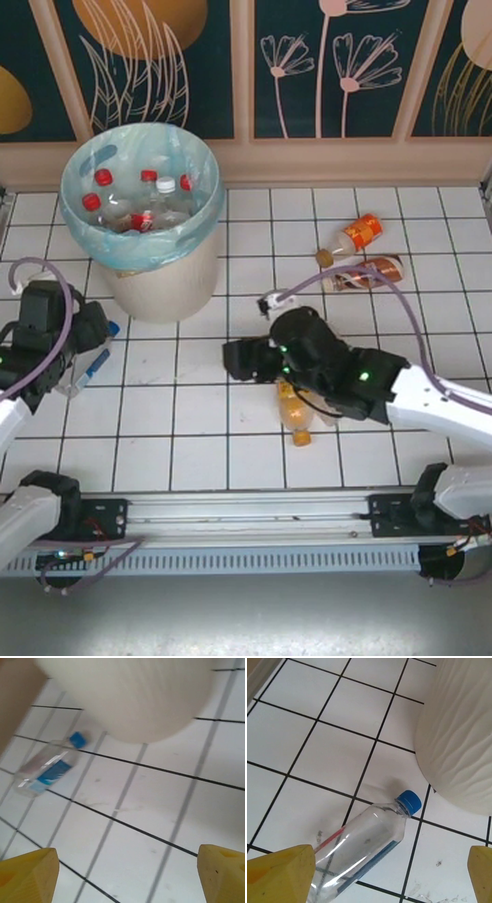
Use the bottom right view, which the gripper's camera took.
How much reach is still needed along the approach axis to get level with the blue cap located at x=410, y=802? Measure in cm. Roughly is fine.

The blue cap located at x=410, y=802 lies ahead of the gripper tips, along the gripper axis, by 14 cm.

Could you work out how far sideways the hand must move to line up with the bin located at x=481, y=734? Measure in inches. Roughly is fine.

The arm's lateral step to align the jaws with the bin located at x=481, y=734 is 3 in right.

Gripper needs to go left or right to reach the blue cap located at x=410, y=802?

The side of the gripper that the blue cap located at x=410, y=802 is on is the right.

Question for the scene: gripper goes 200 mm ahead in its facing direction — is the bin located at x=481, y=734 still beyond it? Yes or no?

no

